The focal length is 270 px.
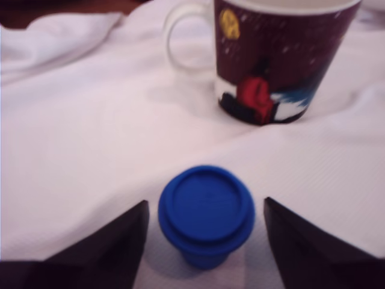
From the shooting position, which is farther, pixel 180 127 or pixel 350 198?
pixel 180 127

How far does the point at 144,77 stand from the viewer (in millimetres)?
216

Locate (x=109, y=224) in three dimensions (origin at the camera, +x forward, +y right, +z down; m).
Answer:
(0.105, -0.033, 0.031)

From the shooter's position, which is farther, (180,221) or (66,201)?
(66,201)

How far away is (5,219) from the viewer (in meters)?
0.136

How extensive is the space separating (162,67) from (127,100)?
0.047m

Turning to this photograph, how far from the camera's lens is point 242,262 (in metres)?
0.125

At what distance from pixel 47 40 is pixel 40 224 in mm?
145

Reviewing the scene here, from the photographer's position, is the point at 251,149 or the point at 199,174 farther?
the point at 251,149

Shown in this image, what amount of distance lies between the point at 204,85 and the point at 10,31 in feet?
0.513

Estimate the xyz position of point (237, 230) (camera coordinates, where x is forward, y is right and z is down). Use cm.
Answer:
(9.6, 1.5, 3.0)

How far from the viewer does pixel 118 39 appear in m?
0.249

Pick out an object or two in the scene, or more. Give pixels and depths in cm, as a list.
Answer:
- blue coffee capsule (206, 212): 10.1 cm
- white cloth (89, 151): 16.7 cm

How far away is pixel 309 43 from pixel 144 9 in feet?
0.623

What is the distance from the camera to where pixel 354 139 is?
0.171m

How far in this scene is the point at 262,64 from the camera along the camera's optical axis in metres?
0.149

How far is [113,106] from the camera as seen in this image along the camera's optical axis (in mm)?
193

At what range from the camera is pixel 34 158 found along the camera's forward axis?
16.2 cm
